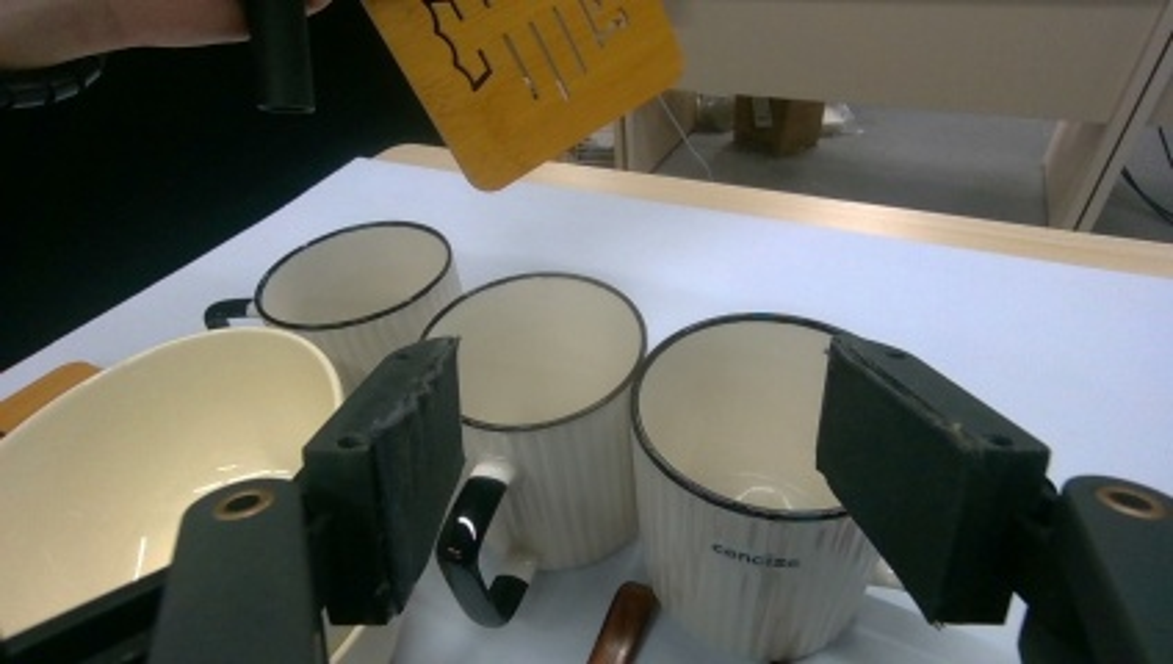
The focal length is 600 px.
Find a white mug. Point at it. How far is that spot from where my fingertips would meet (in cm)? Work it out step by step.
Where the fingertips would meet: at (634, 368), depth ≈ 11.2 cm
White mug: at (549, 327), depth ≈ 26.8 cm
Ahead = object depth − fingertip depth = 26.8 − 11.2 = 15.6 cm
Right of the fingertips ≈ -2.5 cm
Down from the fingertips ≈ -0.9 cm
Distance = √(ahead² + right² + down²) = √(15.6² + (-2.5)² + (-0.9)²) = 15.8 cm
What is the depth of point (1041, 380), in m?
0.310
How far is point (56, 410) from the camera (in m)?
0.197
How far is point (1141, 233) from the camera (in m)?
1.527
